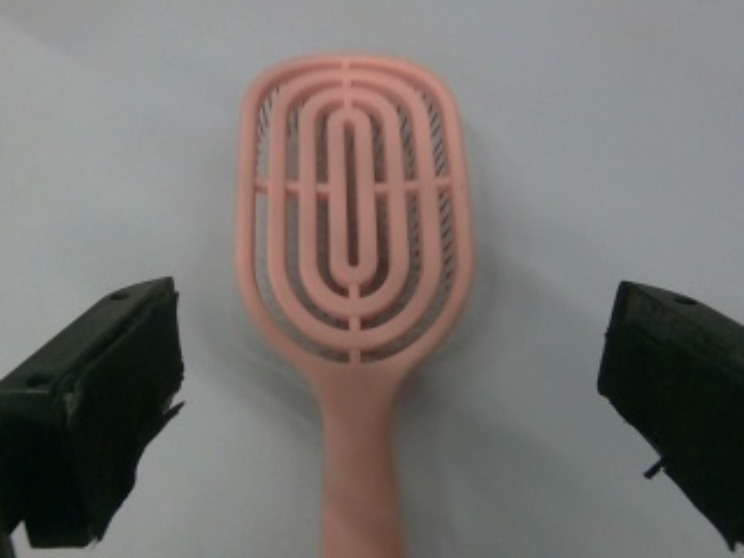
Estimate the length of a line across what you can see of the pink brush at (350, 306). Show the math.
Actual span ~ 6.3 cm
Endpoints: (247, 306), (461, 306)
Span in the image = 461 - 247 = 214 px
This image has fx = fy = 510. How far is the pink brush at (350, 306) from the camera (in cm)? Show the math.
Depth = focal length * actual span / span in the image = 510 * 6.3 / 214 = 15.0 cm
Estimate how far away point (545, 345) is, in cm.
18.0
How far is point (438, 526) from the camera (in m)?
0.162
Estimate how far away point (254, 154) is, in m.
0.160
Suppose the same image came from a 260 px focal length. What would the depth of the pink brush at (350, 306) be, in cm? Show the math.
Depth = focal length * actual span / span in the image = 260 * 6.3 / 214 = 7.7 cm
